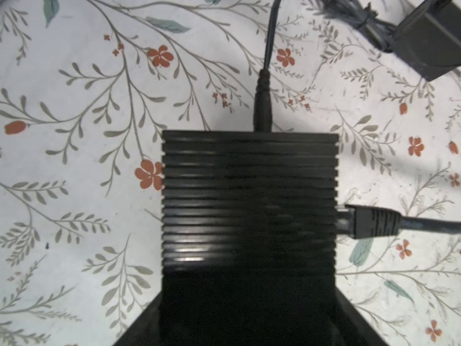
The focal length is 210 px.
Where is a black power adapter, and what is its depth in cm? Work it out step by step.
Pixel: (437, 37)
Endpoints: (411, 13), (460, 62)
Apparent size = sqrt((460 - 411)^2 + (62 - 13)^2) = 69 px
Real size: about 5.1 cm
Depth = focal length * real size / apparent size = 210 * 5.1 / 69 = 15.5 cm
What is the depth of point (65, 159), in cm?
12.8
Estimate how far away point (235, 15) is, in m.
0.156
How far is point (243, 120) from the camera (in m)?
0.150
